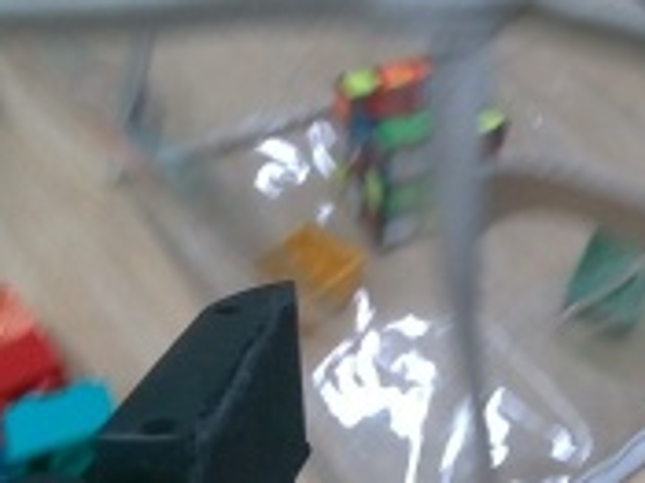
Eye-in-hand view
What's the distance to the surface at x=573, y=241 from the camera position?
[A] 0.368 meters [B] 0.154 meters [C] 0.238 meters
[A]
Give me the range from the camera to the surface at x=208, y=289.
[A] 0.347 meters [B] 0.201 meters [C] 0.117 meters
[A]
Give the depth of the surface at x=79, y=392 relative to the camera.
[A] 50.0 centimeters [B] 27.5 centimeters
[B]
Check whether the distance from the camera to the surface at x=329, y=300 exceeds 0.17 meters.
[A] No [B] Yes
[B]
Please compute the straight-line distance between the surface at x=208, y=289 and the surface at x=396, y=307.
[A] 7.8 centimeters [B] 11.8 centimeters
[A]
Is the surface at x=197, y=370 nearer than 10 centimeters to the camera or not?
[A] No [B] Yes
[B]
